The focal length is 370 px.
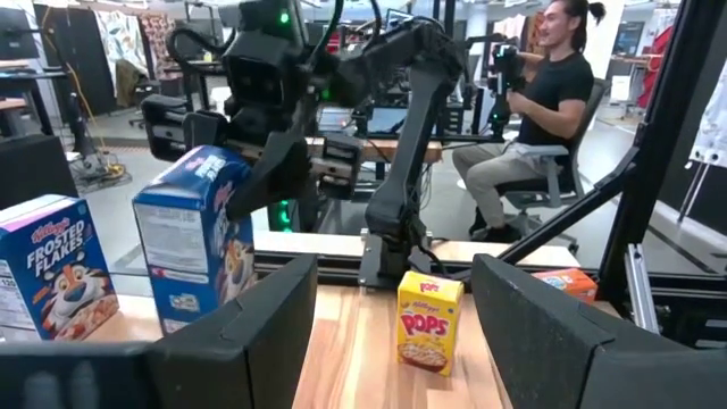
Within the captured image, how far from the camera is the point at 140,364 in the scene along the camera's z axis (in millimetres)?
36

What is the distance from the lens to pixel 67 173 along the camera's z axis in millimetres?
2981

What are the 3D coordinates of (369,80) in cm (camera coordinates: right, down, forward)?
(0.5, -14.9, 42.9)

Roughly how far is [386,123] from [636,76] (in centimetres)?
527.3

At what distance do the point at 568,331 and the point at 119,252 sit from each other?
285.9cm

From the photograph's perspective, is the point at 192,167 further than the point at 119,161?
No

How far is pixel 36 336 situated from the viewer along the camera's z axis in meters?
0.292

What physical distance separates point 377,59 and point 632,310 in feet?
1.840

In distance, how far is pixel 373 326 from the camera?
1.842ft

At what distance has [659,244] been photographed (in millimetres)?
2688

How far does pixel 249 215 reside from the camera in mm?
279

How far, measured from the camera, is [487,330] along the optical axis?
0.312ft

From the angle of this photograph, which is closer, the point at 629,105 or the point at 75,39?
the point at 75,39

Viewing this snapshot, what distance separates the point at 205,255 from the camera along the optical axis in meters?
0.213

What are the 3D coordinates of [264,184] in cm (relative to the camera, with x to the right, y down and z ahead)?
(-7.4, -1.7, 26.8)

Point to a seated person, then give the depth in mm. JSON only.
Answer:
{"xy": [534, 126], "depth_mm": 1945}

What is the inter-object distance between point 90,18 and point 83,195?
280.3 centimetres

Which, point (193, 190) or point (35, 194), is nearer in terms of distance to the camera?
point (193, 190)
